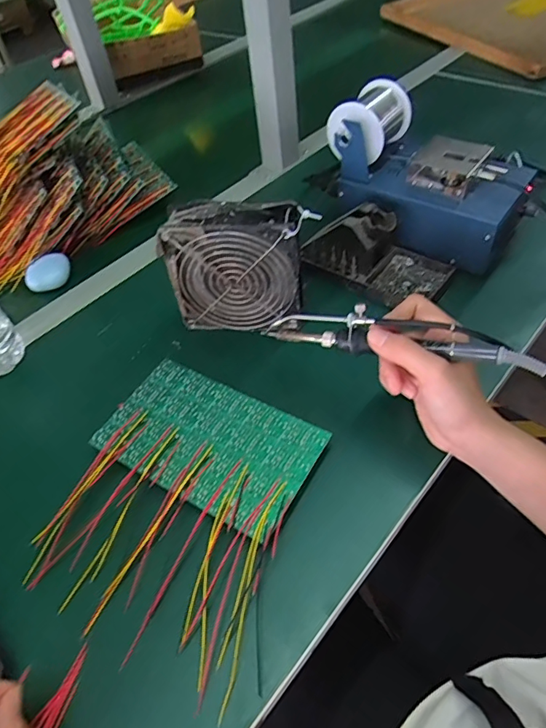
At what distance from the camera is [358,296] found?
516 millimetres

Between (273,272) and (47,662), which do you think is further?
(273,272)

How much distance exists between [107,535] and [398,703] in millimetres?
296

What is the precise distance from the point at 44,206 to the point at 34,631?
47.3 centimetres

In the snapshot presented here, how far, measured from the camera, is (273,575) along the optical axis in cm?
33.6

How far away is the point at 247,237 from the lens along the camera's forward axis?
415 millimetres

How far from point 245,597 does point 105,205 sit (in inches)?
19.66

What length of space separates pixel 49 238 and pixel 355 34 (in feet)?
3.573

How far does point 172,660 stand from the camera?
1.030 feet

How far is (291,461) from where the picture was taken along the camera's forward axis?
385 millimetres

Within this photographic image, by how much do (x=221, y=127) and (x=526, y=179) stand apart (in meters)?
0.786

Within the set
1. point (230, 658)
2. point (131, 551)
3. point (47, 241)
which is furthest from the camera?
point (47, 241)

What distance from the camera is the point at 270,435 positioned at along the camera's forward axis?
1.320 feet

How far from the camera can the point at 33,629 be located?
332 mm

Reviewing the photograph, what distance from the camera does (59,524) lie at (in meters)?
0.369

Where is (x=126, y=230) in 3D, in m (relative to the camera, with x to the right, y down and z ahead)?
(-0.202, -0.185, 0.683)

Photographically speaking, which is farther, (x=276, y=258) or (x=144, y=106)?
(x=144, y=106)

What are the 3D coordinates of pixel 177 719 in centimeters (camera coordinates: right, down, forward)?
(-5.7, 21.2, 29.5)

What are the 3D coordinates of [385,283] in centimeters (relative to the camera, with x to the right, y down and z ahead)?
(11.9, -8.5, 52.4)

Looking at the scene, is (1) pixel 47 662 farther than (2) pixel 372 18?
No

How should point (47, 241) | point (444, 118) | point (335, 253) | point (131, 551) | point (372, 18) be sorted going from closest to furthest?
point (131, 551), point (335, 253), point (47, 241), point (444, 118), point (372, 18)

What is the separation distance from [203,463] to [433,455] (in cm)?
18.3

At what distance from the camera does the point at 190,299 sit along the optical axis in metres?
0.478
